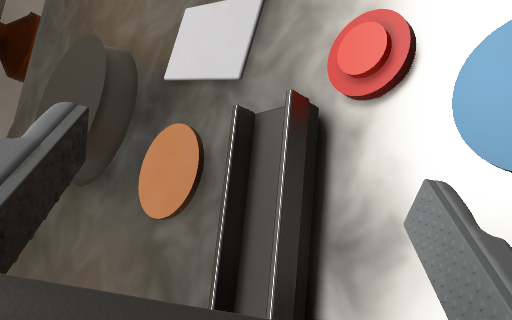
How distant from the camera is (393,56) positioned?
27.9 cm

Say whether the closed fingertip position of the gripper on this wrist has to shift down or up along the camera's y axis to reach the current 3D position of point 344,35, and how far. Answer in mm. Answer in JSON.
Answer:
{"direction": "up", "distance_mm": 88}

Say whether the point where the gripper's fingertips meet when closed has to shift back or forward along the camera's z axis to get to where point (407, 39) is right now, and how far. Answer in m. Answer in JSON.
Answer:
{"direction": "forward", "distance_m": 0.123}

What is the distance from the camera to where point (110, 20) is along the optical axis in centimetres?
62.1

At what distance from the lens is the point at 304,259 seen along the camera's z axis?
0.287m

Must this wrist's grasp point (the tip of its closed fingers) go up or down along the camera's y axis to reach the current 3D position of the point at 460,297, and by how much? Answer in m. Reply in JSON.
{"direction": "down", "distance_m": 0.033}

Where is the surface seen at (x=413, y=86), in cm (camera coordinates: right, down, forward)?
(9.4, -4.4, 27.3)

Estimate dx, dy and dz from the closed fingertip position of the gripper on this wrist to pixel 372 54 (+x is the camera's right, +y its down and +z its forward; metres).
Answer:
(0.072, -0.068, 0.130)

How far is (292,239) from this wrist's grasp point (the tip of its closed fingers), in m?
0.133

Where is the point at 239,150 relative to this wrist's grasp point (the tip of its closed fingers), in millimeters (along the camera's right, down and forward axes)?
(-12, -10, 170)

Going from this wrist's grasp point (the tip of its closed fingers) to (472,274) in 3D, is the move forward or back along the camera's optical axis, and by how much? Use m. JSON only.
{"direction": "back", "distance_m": 0.035}

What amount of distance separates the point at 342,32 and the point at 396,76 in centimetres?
5.8

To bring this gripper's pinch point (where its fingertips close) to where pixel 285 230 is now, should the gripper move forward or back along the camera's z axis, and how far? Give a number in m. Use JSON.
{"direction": "forward", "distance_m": 0.119}

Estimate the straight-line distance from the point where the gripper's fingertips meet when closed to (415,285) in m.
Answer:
0.137

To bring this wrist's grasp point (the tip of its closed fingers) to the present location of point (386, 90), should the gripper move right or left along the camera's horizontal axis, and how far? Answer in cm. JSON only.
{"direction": "right", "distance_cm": 8.0}

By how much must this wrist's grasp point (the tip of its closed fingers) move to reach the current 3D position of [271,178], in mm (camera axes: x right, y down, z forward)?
(10, 10, 160)

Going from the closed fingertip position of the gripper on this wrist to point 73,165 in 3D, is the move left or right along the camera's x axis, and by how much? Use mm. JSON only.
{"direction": "left", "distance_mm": 55}

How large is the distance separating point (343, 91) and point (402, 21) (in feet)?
0.180

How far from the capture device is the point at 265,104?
35.9 cm

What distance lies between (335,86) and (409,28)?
5.7 centimetres
